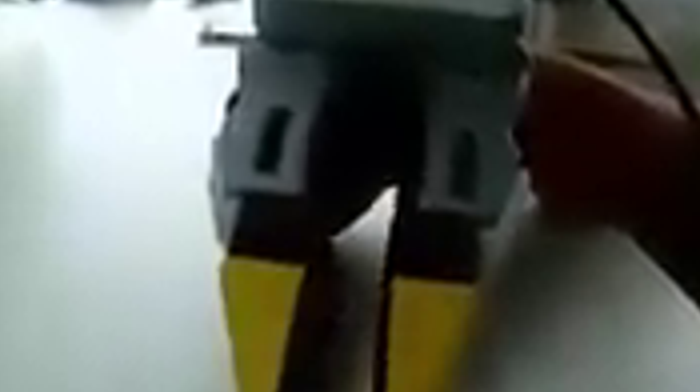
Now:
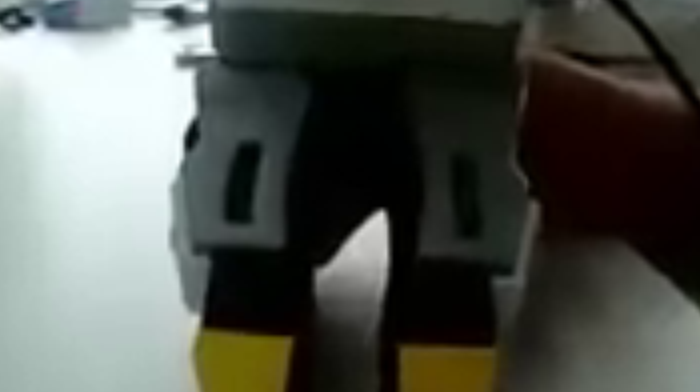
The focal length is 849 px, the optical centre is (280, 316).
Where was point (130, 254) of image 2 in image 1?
[147, 217]
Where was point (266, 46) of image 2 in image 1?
[298, 27]
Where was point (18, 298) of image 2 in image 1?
[38, 252]
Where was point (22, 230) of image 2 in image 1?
[43, 189]
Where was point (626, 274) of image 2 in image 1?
[621, 263]
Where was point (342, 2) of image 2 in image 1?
out of view
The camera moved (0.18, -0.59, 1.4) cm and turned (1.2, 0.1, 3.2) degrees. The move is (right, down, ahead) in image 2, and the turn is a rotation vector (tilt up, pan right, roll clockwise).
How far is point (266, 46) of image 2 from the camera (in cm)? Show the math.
Same point in image 1: (298, 27)
Lens distortion: too large to triangulate
Depth ≈ 20.5 cm
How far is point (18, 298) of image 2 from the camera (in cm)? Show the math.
Same point in image 1: (38, 252)
Lens distortion: too large to triangulate
Depth ≈ 29.5 cm
